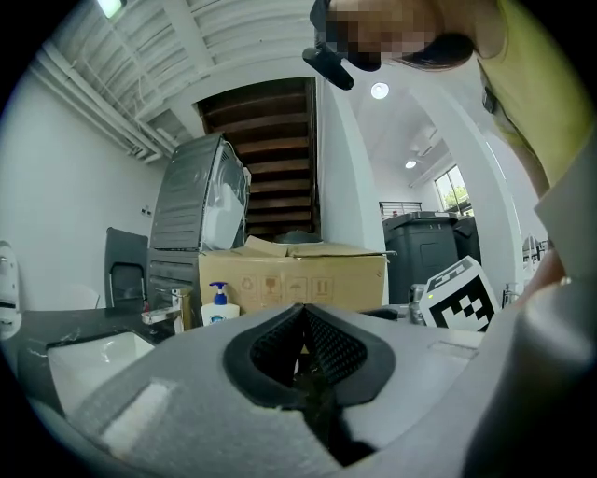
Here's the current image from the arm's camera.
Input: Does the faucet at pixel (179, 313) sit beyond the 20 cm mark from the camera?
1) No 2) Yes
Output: 2) Yes
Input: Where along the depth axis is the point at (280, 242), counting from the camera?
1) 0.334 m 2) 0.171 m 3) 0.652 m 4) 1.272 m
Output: 4) 1.272 m
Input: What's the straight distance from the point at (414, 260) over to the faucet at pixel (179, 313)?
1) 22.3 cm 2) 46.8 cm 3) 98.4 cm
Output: 3) 98.4 cm
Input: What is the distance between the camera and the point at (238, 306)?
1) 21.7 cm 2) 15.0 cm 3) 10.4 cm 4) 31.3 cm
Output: 4) 31.3 cm
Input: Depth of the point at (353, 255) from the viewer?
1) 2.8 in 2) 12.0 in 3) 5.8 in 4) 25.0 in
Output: 2) 12.0 in
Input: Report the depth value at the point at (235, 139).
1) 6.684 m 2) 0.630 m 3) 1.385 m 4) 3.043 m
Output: 3) 1.385 m
